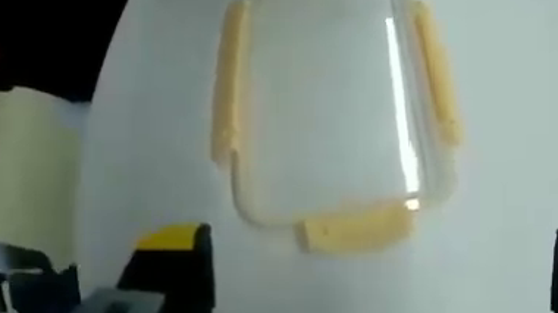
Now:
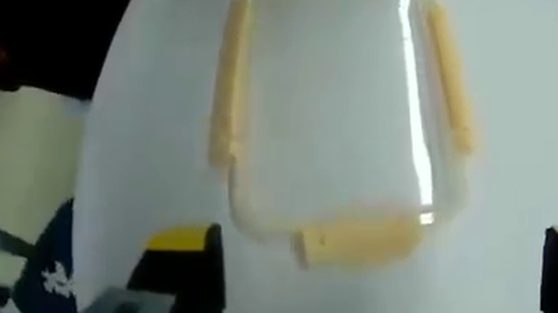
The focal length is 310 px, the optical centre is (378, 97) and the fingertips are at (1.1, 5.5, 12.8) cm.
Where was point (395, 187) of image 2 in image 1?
[387, 178]
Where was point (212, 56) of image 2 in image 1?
[210, 56]
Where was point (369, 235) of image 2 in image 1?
[364, 224]
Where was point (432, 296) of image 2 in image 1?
[424, 281]
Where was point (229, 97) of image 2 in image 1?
[230, 95]
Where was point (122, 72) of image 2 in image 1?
[120, 74]
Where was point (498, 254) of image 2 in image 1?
[486, 241]
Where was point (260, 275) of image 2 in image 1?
[261, 267]
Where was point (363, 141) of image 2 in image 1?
[356, 135]
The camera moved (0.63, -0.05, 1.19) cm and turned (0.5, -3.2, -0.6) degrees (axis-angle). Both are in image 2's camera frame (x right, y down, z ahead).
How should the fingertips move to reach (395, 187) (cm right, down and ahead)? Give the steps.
Match in image 1: (387, 178)
Lens distortion: too large to triangulate
Estimated depth ≈ 17.7 cm
Right of the camera ≈ 1.0 cm
Down from the camera ≈ 5.3 cm
From the fingertips = (right, down, depth) - fingertips = (1.0, 5.3, 17.7) - (1.1, 5.5, 12.8) = (-0.1, -0.2, 4.9) cm
Between the fingers? no
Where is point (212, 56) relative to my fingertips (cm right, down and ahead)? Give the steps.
Match in image 1: (210, 56)
Lens distortion: large, but it mostly cancels out here
With the camera's turn undone = (210, 56) rotated by (-0.5, 3.2, 0.6) degrees = (232, 58)
Shift in x = 232 - 212 = 20 px
Pixels from centre = 232 - 378 = -146 px
Depth = (focal length × move right - pixels from centre × move ahead) / shift = (310 × 0.63 - (-146) × 1.19) / 20 = (195.3 - (-173.74)) / 20 = 369.04 / 20 = 18.5 cm
Right of the camera ≈ -11.2 cm
Down from the camera ≈ -2.8 cm
From the fingertips = (right, down, depth) - fingertips = (-11.2, -2.8, 18.5) - (1.1, 5.5, 12.8) = (-12.3, -8.3, 5.7) cm
Between the fingers? no
